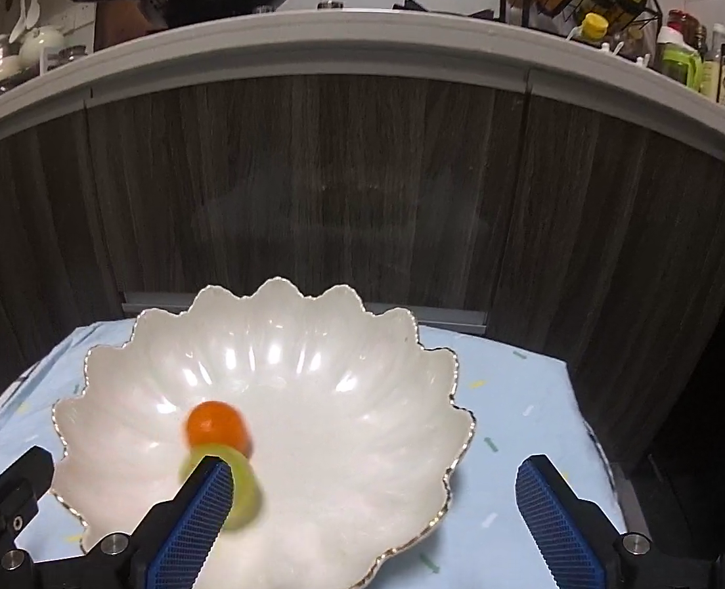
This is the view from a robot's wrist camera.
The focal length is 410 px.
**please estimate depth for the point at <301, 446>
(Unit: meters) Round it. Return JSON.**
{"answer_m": 0.28}

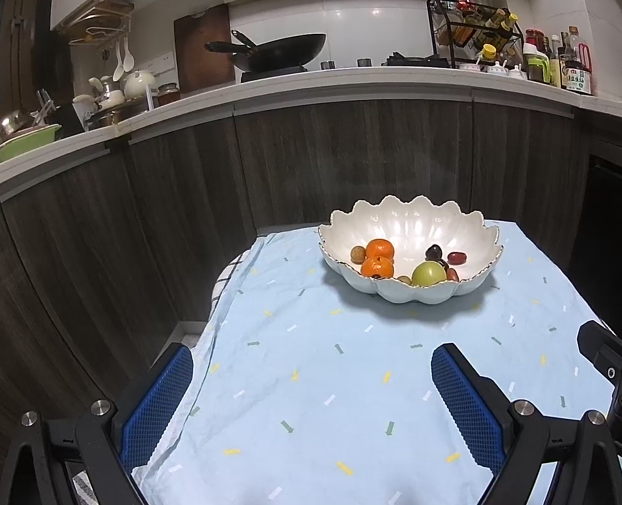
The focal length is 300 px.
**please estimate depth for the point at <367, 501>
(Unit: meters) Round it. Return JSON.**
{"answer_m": 0.17}

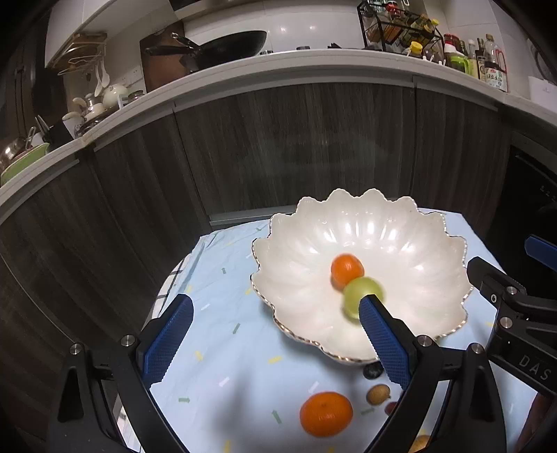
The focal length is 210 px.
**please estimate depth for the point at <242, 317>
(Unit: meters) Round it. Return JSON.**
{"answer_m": 0.26}

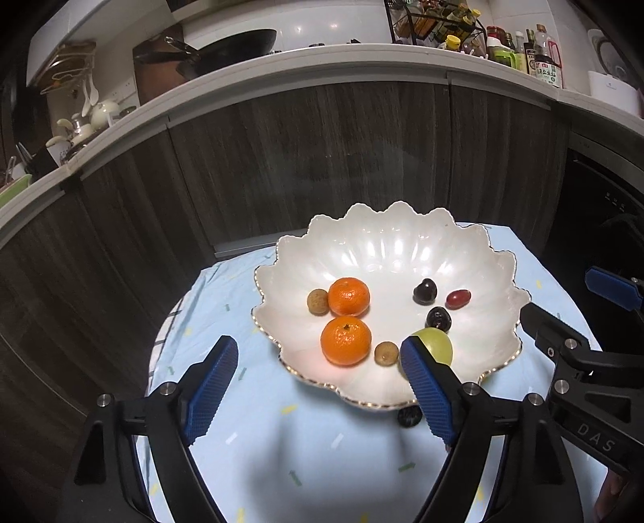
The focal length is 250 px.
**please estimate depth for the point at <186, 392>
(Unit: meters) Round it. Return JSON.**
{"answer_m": 0.07}

